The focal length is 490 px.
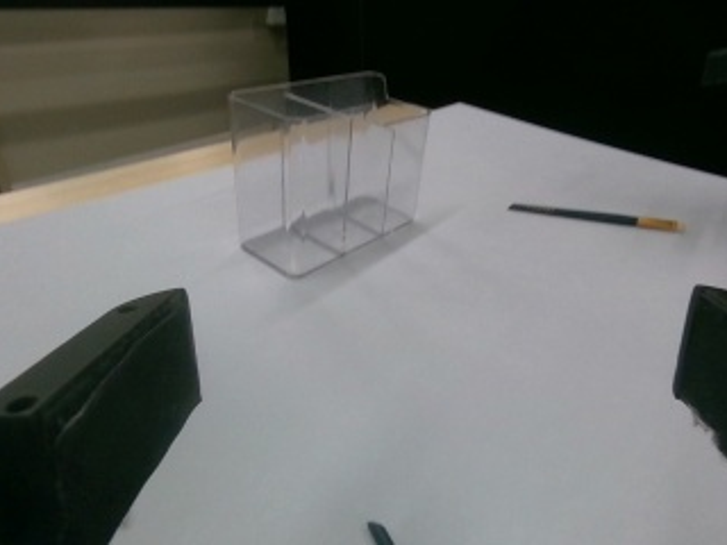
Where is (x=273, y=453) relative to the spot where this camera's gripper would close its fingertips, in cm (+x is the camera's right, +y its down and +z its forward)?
(-5.2, 6.7, 9.3)

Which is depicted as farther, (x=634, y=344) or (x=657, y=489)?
(x=634, y=344)

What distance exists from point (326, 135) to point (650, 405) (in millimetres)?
220

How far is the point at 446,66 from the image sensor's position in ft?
3.546

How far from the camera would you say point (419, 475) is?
20.0 centimetres

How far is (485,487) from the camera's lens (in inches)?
7.76

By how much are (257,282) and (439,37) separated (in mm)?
951

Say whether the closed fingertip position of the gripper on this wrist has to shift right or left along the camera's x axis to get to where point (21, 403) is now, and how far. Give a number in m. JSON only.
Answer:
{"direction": "left", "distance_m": 0.053}

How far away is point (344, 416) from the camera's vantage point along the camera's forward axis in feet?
0.732

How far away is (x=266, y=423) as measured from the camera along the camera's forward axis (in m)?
0.218

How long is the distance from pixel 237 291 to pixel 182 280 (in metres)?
0.035

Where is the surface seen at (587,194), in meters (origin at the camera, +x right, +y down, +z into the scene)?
(0.213, -0.074, 0.458)

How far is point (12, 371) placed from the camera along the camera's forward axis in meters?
0.234

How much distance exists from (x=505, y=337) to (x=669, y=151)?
69.8cm

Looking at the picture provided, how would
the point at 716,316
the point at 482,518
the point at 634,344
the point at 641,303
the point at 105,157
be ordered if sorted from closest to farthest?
1. the point at 716,316
2. the point at 482,518
3. the point at 634,344
4. the point at 641,303
5. the point at 105,157

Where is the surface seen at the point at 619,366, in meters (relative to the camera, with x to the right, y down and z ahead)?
(0.140, 0.051, 0.262)

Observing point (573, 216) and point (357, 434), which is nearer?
point (357, 434)

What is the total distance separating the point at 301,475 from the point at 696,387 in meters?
0.155

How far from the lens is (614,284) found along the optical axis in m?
0.329

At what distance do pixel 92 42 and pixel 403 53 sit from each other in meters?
0.819

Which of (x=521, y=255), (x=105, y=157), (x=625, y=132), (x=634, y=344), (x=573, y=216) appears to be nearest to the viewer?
(x=634, y=344)

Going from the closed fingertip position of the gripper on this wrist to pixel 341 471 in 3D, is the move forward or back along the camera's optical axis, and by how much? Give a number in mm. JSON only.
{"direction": "forward", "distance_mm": 87}

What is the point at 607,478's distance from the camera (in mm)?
203

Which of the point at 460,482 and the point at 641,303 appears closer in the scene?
the point at 460,482

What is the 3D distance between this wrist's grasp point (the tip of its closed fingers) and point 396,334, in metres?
0.163

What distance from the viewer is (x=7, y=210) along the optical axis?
39.7cm

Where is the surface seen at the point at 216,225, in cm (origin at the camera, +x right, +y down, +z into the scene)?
(-10.5, -3.4, 36.1)
